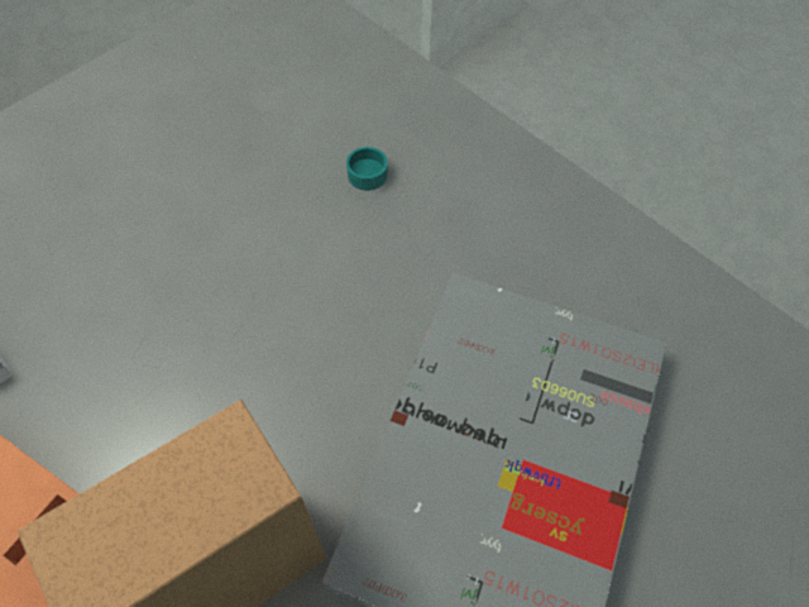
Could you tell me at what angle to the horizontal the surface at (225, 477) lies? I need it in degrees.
~0 deg

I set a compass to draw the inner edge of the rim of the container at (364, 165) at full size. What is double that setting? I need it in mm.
~29 mm

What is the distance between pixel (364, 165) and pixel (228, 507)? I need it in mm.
~346 mm

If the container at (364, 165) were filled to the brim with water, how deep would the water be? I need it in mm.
~12 mm

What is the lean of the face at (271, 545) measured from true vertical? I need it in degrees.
~0 deg

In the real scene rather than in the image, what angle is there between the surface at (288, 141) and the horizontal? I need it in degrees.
~0 deg

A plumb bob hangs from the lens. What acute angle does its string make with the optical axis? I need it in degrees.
~30 deg

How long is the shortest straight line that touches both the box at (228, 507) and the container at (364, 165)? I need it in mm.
~243 mm

